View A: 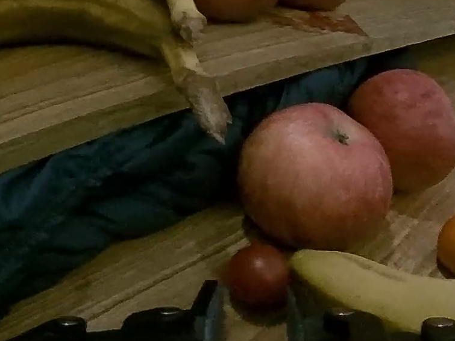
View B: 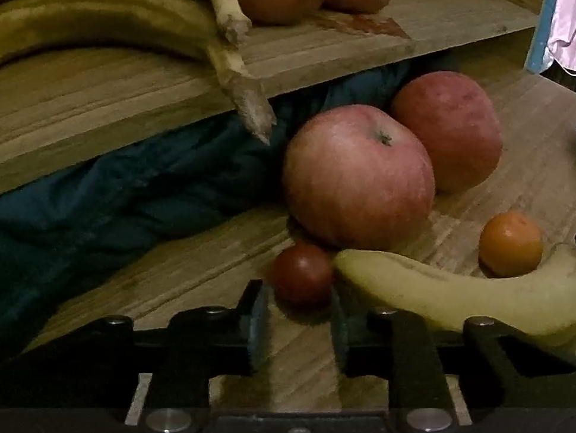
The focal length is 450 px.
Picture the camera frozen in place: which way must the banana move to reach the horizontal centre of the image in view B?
right
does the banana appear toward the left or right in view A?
left
